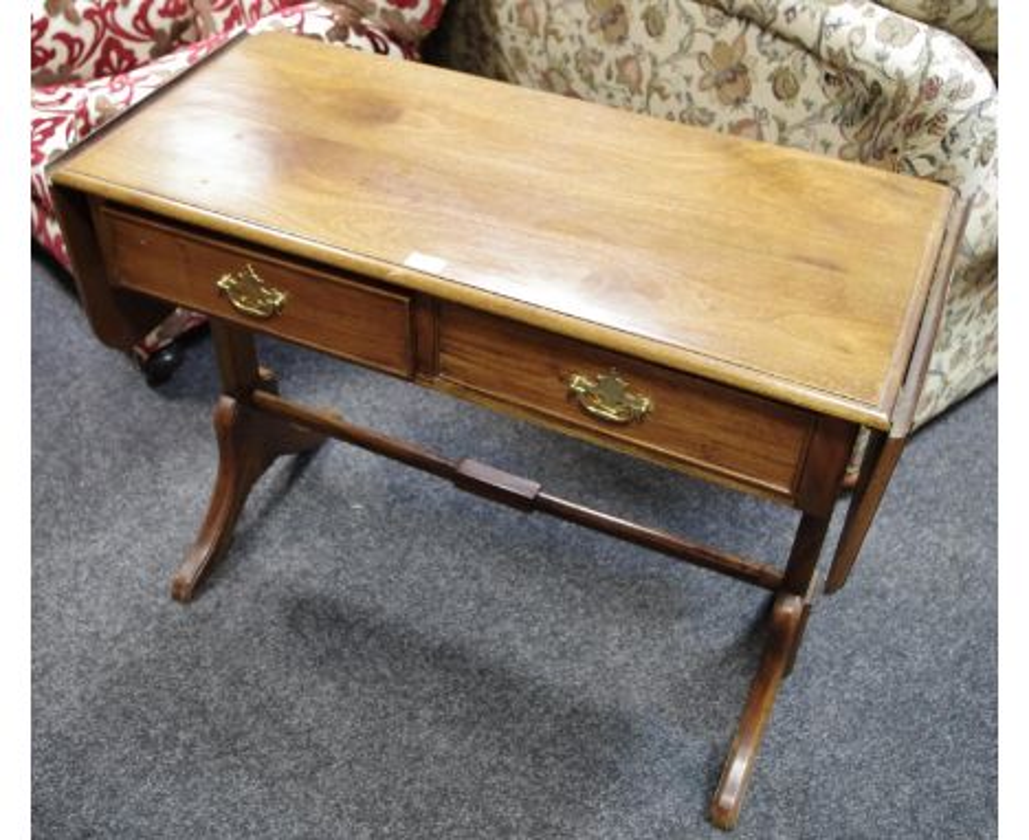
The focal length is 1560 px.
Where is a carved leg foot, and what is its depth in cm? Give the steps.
Location: (759, 709)
Edge pixels: (720, 827), (797, 597)
Apparent size = √((797 − 720)² + (827 − 597)²) = 243 px
Actual size ≈ 26.4 cm
Distance from the camera = focal length × actual size / apparent size = 1560 × 26.4 / 243 = 169.5 cm
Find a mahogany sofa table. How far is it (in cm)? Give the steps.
Location: (526, 291)
Edge pixels: (58, 166), (915, 396)
Apparent size = √((915 − 58)² + (396 − 166)²) = 887 px
Actual size ≈ 85.5 cm
Distance from the camera = focal length × actual size / apparent size = 1560 × 85.5 / 887 = 150.4 cm
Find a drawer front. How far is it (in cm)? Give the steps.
Location: (605, 416)
Edge pixels: (438, 337), (803, 460)
Apparent size = √((803 − 438)² + (460 − 337)²) = 385 px
Actual size ≈ 35.2 cm
Distance from the camera = focal length × actual size / apparent size = 1560 × 35.2 / 385 = 142.6 cm
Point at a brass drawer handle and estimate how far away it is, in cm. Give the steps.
Location: (610, 399)
Edge pixels: (568, 383), (649, 412)
Apparent size = √((649 − 568)² + (412 − 383)²) = 86 px
Actual size ≈ 7.9 cm
Distance from the camera = focal length × actual size / apparent size = 1560 × 7.9 / 86 = 143.3 cm
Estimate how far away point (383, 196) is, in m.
1.517
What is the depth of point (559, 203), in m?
1.525
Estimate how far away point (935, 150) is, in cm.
179.9
